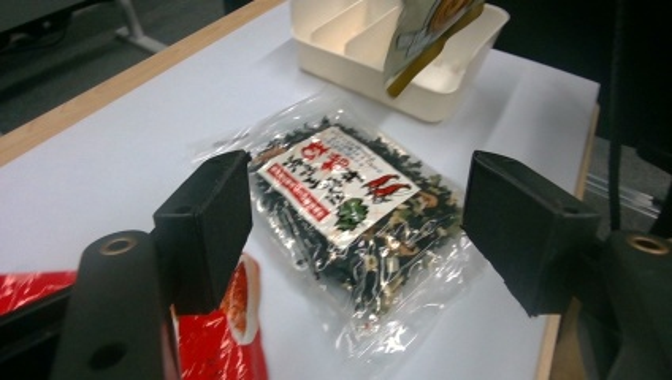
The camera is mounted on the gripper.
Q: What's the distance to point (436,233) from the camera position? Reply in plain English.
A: The distance between the lens and point (436,233) is 29.3 centimetres.
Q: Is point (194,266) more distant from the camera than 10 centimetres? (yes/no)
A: no
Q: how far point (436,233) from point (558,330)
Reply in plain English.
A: Point (436,233) and point (558,330) sit about 12.4 centimetres from each other.
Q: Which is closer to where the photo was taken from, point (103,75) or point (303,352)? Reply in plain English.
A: Point (103,75) and point (303,352) differ in depth, and the closer of them is point (303,352).
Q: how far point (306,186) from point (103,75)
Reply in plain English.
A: The straight-line distance between point (306,186) and point (103,75) is 169.7 centimetres.
